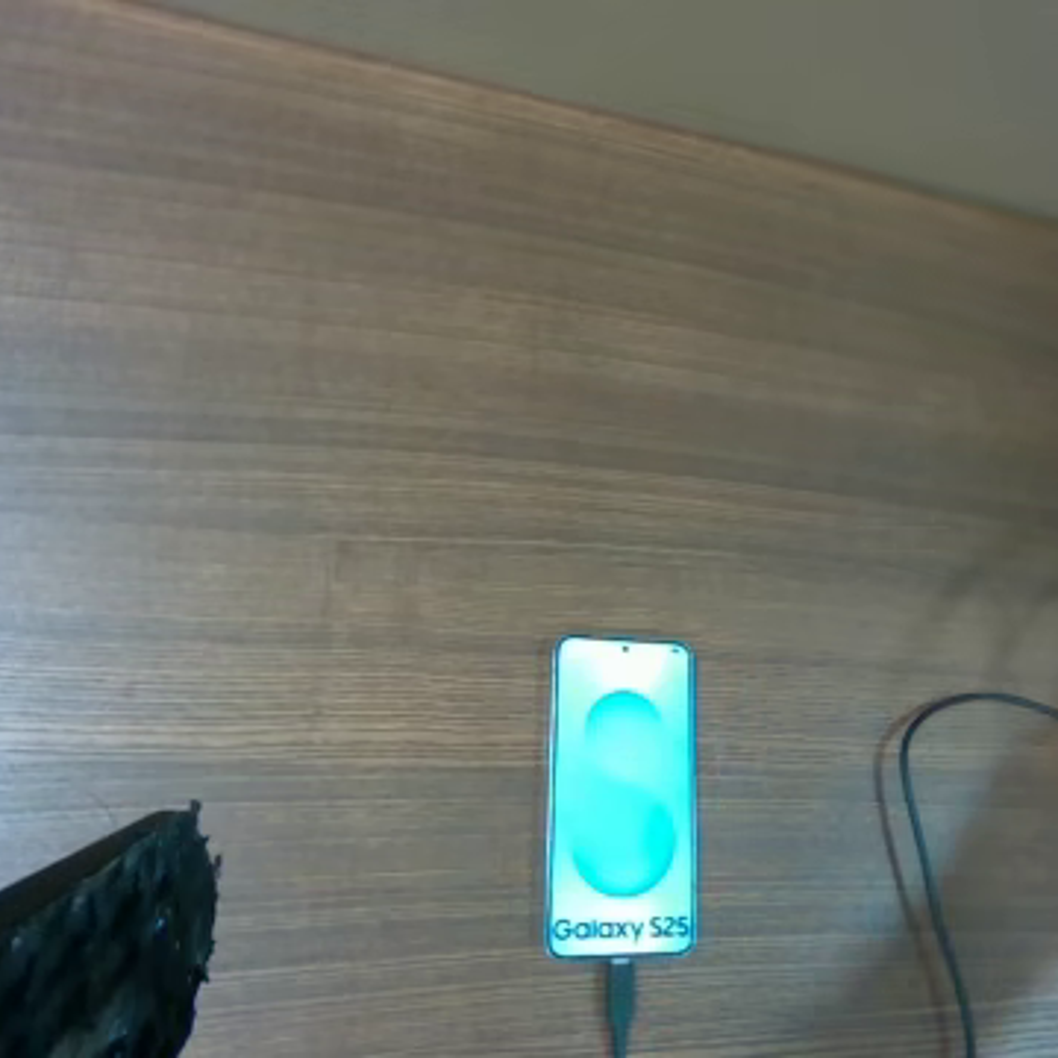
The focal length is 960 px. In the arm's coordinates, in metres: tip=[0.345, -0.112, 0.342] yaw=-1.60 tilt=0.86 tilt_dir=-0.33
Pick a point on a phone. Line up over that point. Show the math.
Phone: at (624, 733)
Going straight down, the gripper lands at: (396, 876)
Error right in the picture ≈ 0.099 m
Error up in the picture ≈ 0.067 m
Picture right, in the arm's axes = (cos(yaw), sin(yaw)) = (cos(-1.60), sin(-1.60)) = (-0.029, -1.000)
Picture up, in the arm's axes = (-sin(yaw), cos(yaw)) = (1.000, -0.029)
Move = error right × picture right + error up × picture up = 0.099 × (-0.029, -1.000) + 0.067 × (1.000, -0.029) = (0.064, -0.101) m
Target = tip + move = (0.345, -0.112) + (0.064, -0.101) = (0.409, -0.213) m
Distance to move = √(0.064² + (-0.101)²) = 0.120 m
Lined up already (within 0.02 m)? 0.120 ≥ 0.02, so no
